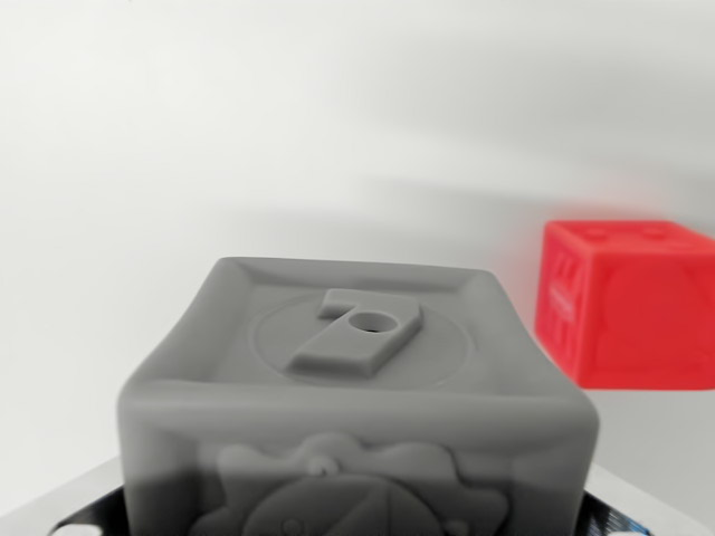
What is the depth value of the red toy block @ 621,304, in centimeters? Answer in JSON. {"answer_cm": 20.1}
